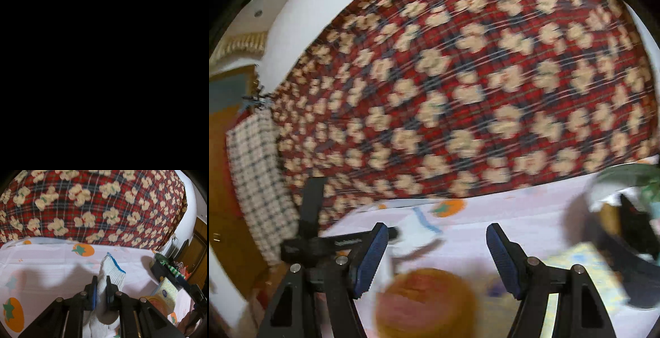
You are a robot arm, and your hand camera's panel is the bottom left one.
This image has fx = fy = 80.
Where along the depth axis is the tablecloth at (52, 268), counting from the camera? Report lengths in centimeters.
19.1 cm
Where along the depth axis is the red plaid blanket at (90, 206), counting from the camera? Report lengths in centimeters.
21.6 cm
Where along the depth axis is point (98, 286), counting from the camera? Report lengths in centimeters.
9.9 cm
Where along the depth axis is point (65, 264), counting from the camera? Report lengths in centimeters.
22.0 cm
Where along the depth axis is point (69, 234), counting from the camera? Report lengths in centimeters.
27.1 cm
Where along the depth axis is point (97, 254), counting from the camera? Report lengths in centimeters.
31.2 cm
